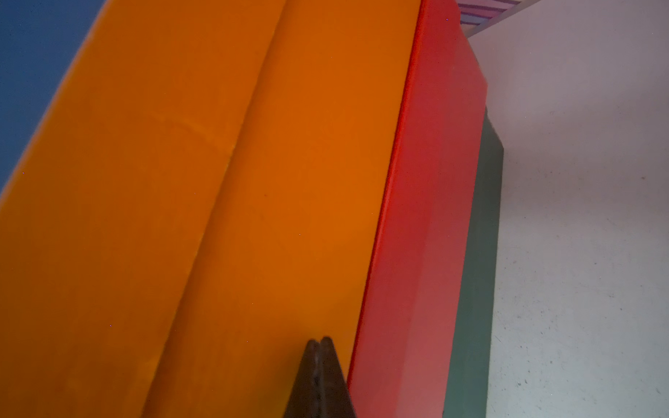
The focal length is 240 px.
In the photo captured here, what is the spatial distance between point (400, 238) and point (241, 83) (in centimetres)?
9.5

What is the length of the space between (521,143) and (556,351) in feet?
0.722

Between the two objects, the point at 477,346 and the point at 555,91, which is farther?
the point at 555,91

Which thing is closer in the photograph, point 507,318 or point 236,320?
point 236,320

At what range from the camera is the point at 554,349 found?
238 mm

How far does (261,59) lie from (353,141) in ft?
0.152

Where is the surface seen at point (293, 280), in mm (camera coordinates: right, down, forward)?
(-15, 24, 87)

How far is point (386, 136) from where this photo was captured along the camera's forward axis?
4.77 inches

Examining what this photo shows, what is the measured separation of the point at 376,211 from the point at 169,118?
0.282ft

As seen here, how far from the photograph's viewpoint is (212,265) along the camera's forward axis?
0.069 meters

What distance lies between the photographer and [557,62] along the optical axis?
0.326 m

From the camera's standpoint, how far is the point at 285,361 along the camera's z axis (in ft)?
0.276

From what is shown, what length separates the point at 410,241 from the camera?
0.434ft

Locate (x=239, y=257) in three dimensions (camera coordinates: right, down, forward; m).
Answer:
(-0.029, 0.014, 0.074)

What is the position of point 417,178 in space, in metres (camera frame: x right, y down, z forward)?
(0.045, -0.015, 0.136)

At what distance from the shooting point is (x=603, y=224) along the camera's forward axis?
0.246 m

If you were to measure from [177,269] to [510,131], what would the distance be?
402 mm

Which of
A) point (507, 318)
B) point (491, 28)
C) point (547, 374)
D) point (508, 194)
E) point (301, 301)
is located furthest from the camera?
point (491, 28)

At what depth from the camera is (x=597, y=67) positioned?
11.60 inches

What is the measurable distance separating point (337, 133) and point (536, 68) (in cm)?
39.0

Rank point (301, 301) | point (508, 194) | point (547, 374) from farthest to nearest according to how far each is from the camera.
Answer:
point (508, 194)
point (547, 374)
point (301, 301)

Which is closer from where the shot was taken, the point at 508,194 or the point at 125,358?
the point at 125,358

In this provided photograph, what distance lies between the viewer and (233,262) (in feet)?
0.238
